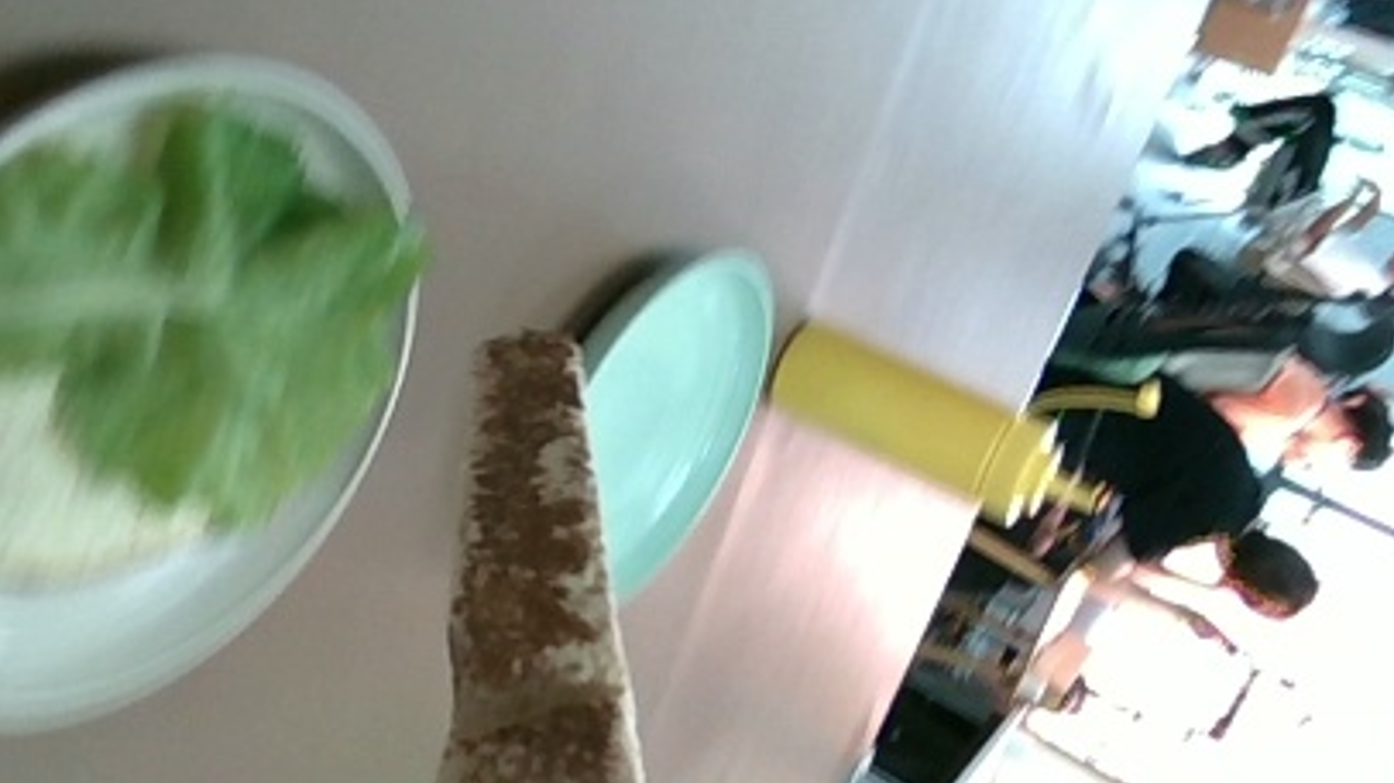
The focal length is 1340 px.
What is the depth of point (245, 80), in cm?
35.3
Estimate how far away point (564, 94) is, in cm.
52.0
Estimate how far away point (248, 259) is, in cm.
38.8
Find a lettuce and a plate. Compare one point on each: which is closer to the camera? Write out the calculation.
Lettuce: pixel (211, 303), depth: about 37.9 cm
Plate: pixel (681, 348), depth: about 69.5 cm
Depths: 37.9 < 69.5
Answer: lettuce
